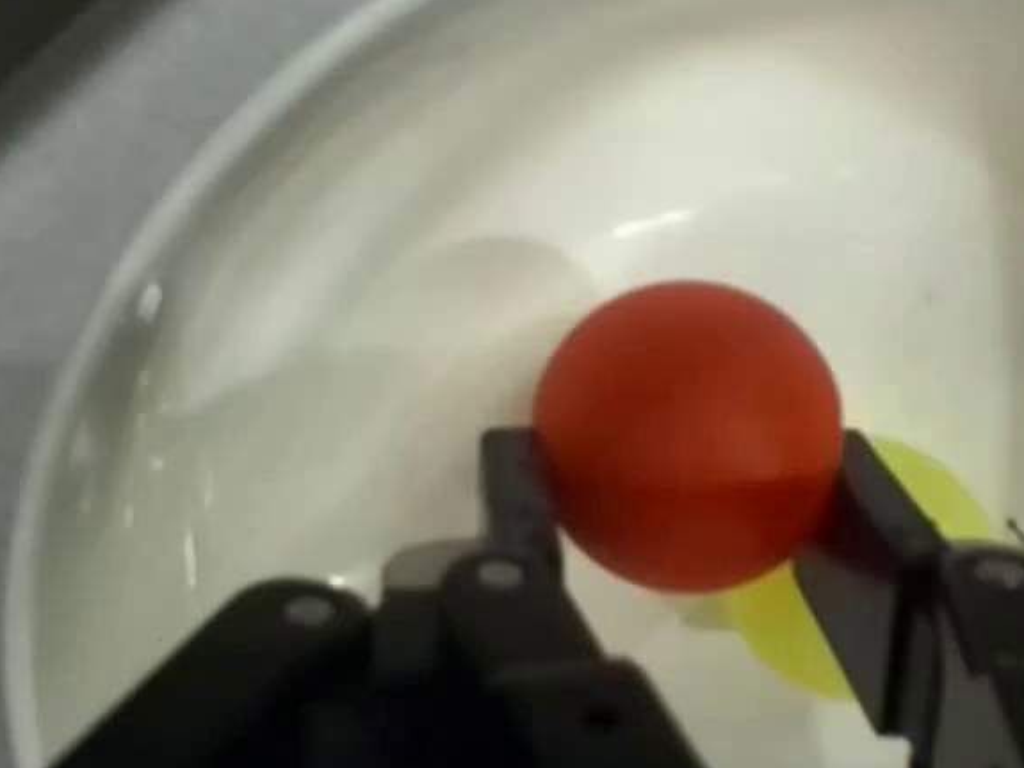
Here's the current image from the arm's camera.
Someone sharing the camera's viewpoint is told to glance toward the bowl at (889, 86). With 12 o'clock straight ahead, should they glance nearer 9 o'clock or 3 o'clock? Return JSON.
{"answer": "3 o'clock"}
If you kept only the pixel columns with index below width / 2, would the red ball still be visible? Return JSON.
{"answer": "no"}
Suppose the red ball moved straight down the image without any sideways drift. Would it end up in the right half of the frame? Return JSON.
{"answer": "yes"}
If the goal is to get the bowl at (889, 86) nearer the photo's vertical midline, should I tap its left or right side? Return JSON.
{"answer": "right"}
